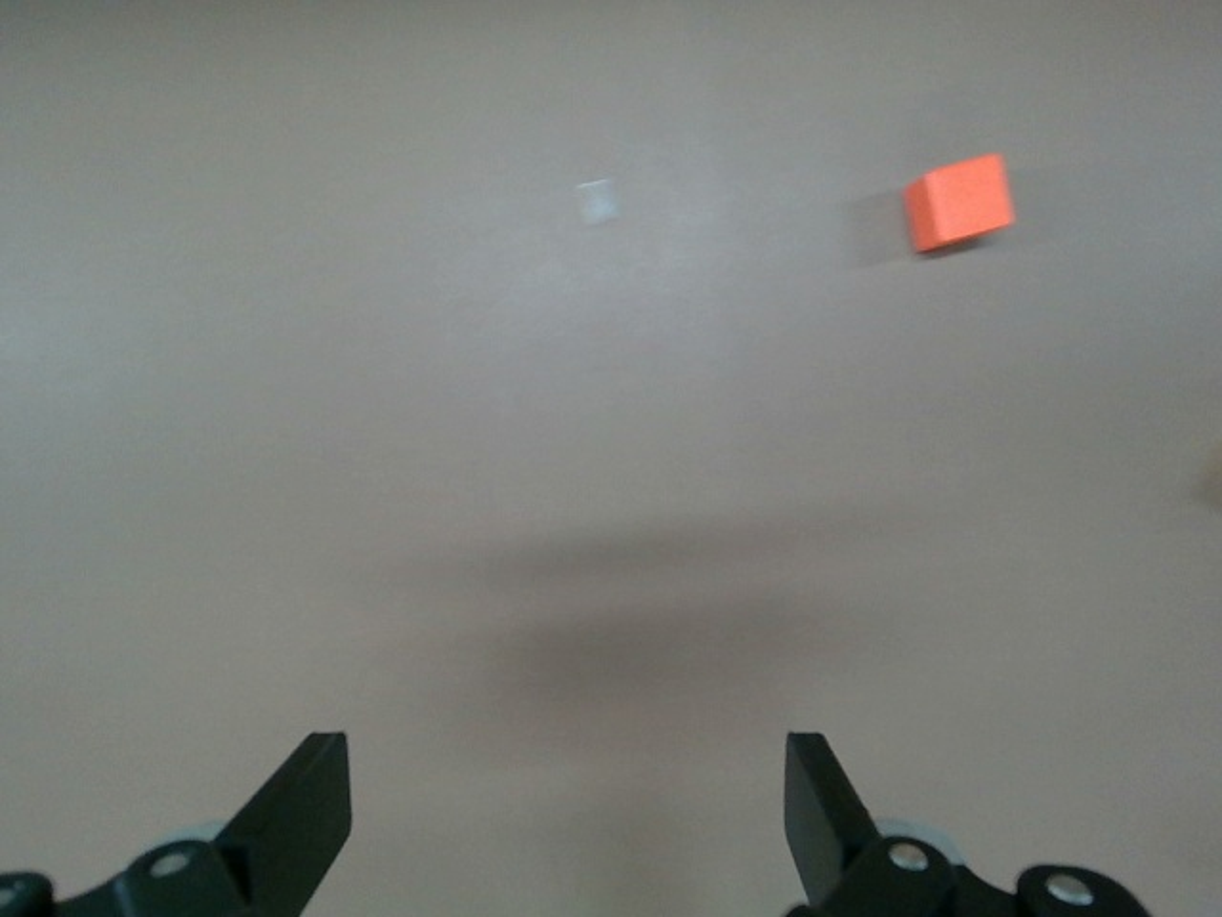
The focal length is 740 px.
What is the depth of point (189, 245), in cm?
56.7
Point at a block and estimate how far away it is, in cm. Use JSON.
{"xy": [957, 201], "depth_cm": 51.6}
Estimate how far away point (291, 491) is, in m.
0.594
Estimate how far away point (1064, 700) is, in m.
0.595
